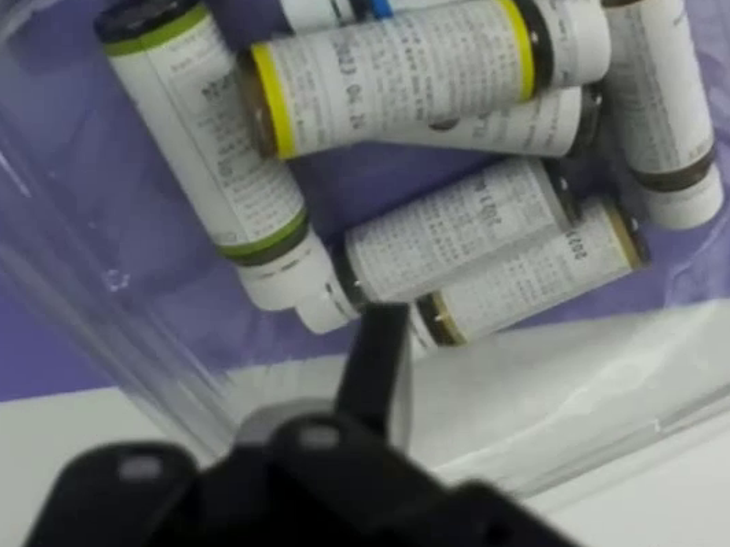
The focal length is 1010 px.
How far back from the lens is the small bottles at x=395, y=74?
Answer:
roughly 22.6 cm
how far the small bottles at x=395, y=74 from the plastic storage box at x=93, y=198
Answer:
roughly 9.3 cm
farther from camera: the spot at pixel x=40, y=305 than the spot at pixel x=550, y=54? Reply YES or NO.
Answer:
YES
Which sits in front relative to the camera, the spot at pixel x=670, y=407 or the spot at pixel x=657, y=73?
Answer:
the spot at pixel x=657, y=73
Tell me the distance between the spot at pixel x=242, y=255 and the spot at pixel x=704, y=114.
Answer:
roughly 12.4 cm
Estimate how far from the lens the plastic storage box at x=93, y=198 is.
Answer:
roughly 27.3 cm
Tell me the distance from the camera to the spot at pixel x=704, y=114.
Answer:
roughly 25.3 cm
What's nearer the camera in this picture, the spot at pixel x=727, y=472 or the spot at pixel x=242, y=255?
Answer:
the spot at pixel x=242, y=255
